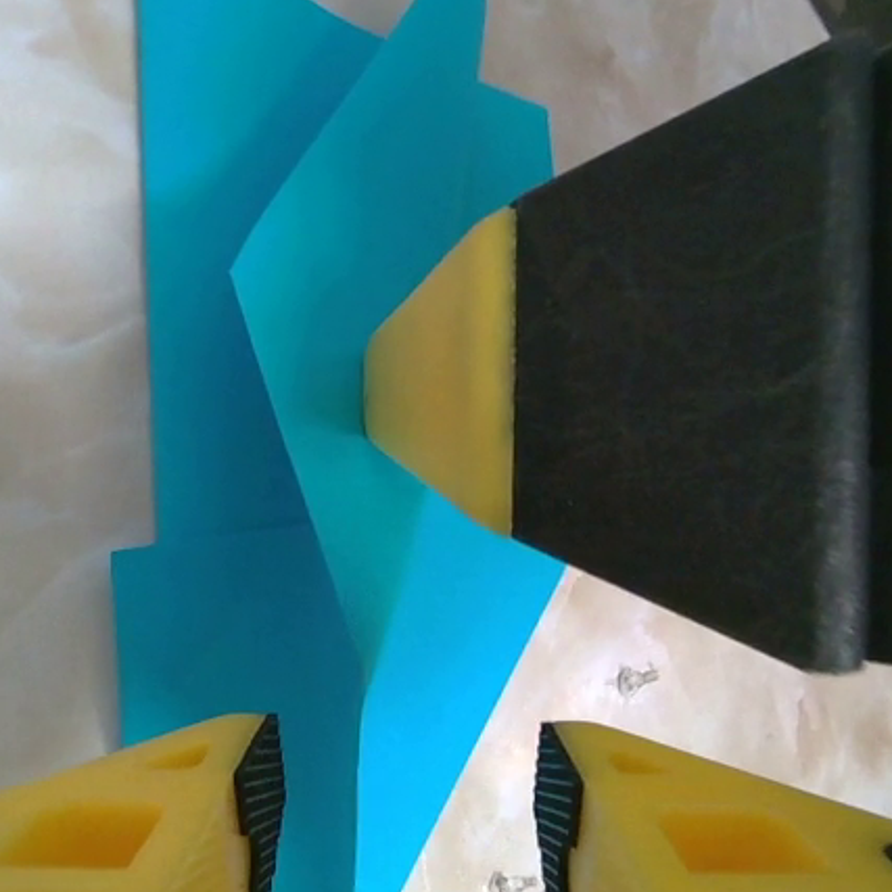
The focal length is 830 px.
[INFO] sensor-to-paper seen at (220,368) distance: 0.132 meters
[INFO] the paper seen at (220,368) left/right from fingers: 0.031 meters left
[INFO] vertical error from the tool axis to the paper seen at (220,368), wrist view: 0.027 meters up
